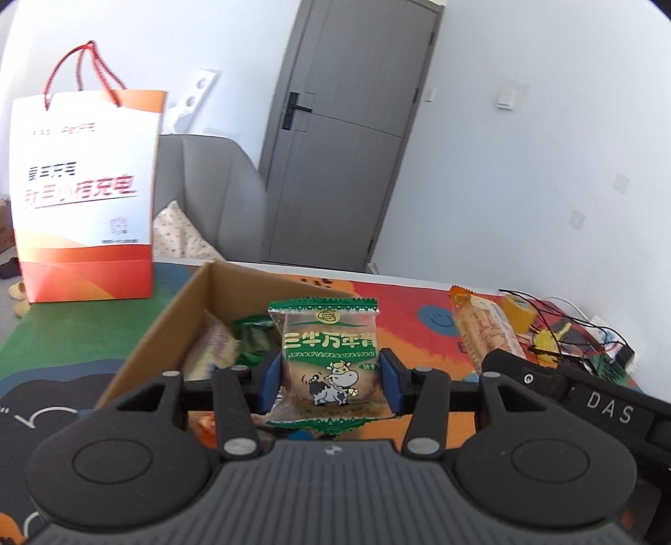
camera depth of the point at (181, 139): 770 mm.
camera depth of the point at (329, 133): 1730 mm.
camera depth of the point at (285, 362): 132 mm.
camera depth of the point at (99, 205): 279 mm.
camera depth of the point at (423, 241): 1608 mm.
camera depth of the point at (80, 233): 281 mm.
